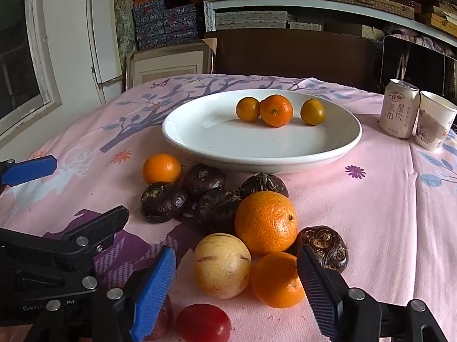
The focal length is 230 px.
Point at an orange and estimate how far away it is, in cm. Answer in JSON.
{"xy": [266, 225], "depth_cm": 14.3}
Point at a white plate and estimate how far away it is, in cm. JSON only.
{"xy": [204, 128], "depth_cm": 31.7}
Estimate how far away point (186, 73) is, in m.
1.147
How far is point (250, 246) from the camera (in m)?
0.145
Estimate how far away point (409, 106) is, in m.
0.260
